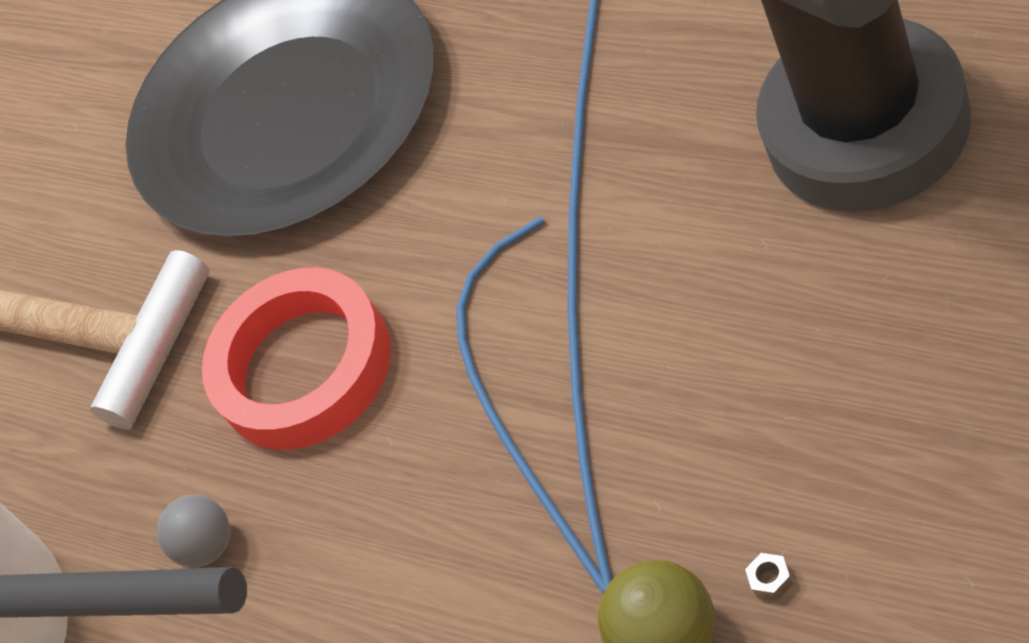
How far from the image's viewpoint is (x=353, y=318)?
3.693ft

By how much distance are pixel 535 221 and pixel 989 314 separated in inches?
10.61

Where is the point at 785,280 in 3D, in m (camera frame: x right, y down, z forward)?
(0.147, -0.022, 1.072)

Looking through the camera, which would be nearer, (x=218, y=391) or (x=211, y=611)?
(x=211, y=611)

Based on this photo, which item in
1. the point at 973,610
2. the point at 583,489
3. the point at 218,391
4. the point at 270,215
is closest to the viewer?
the point at 973,610

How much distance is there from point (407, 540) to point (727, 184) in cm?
27.0

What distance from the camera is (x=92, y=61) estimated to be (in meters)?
1.35

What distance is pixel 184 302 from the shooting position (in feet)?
3.89

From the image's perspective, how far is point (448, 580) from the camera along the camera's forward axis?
1.04 meters

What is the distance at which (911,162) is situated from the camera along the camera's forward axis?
104.8cm

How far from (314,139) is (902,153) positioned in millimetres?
383

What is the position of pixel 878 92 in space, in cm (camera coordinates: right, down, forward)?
(19.0, -12.0, 103.3)

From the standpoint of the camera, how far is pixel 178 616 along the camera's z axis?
1086 mm

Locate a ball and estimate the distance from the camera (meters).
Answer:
(656, 606), 0.932 meters

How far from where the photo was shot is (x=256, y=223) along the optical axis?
3.935ft

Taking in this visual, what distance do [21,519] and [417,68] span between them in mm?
363

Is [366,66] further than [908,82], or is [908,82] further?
[366,66]

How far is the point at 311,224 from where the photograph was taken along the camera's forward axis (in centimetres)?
120.7
